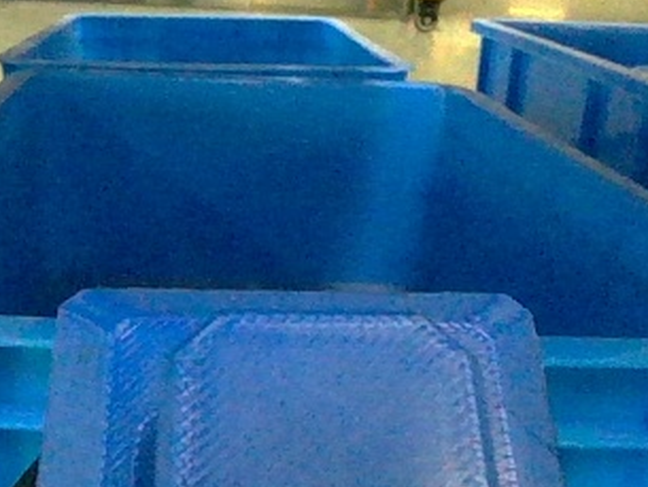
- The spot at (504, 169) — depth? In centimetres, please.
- about 52.2 centimetres
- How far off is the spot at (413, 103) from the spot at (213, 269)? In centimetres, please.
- about 19.0 centimetres
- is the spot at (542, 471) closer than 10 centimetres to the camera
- yes
